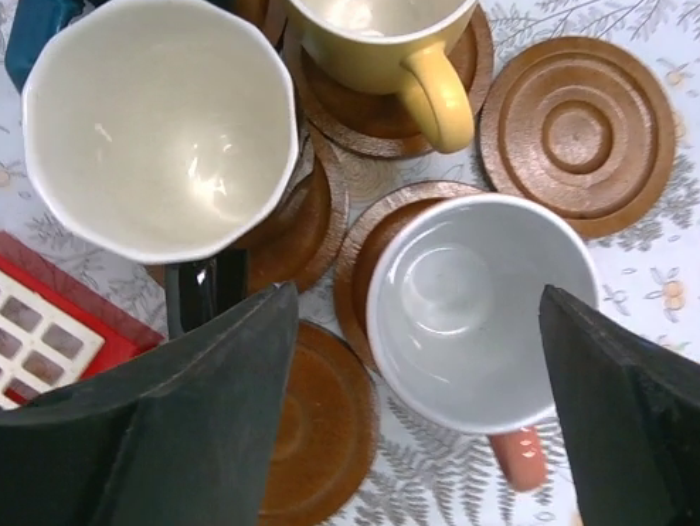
[INFO] the cup @ [461, 275] side relative to gripper (left/right): Right.
[INFO] required lateral move for the brown coaster @ [578, 118]: Right.
[INFO] end effector to the brown coaster @ [578, 118] axial: 6 inches.
